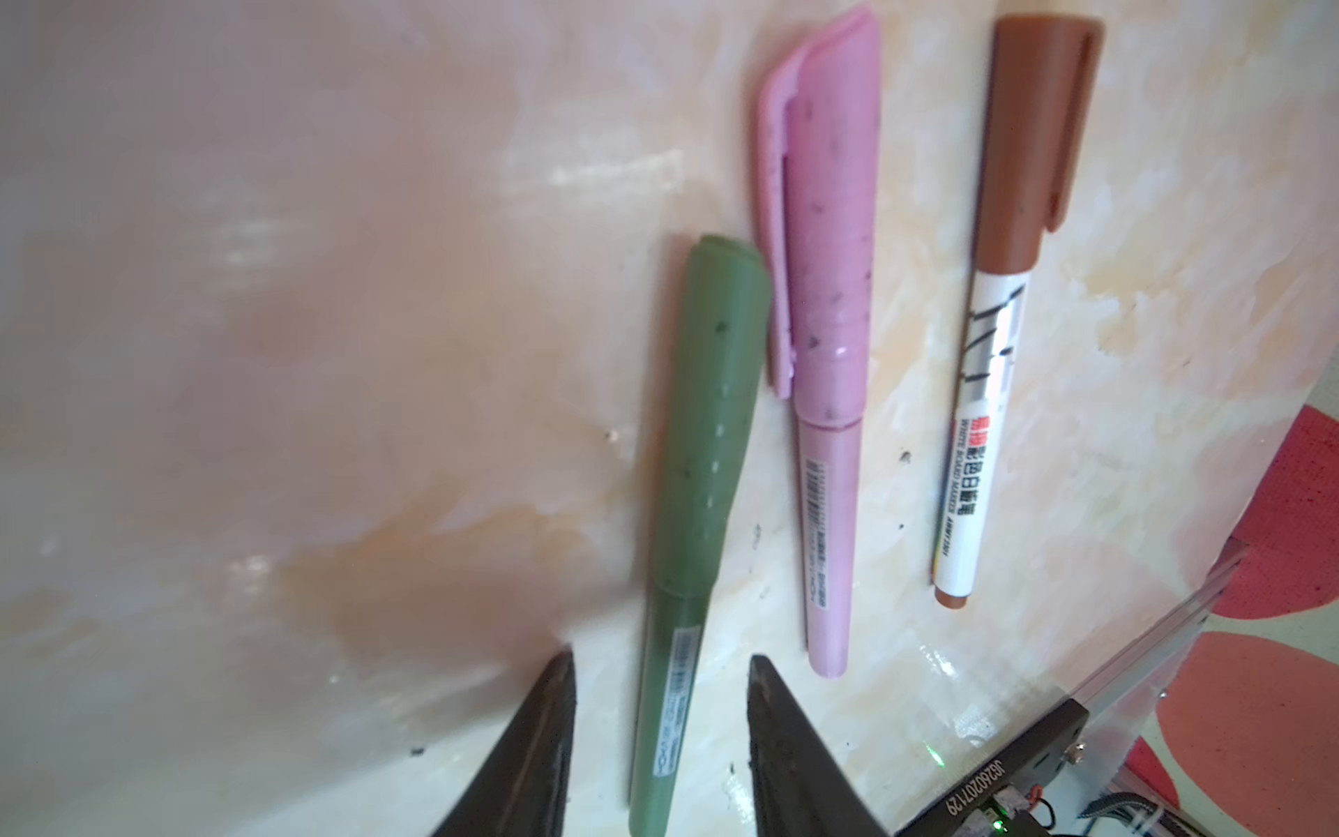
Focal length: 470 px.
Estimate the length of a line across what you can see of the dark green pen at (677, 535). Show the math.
Actual size ≈ 1.4 cm
Endpoints: (650, 532), (724, 542)
Size in the image = √((724 - 650)² + (542 - 532)²) = 75 px
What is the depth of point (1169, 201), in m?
0.130
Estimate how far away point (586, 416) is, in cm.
7.7
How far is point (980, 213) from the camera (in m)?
0.096
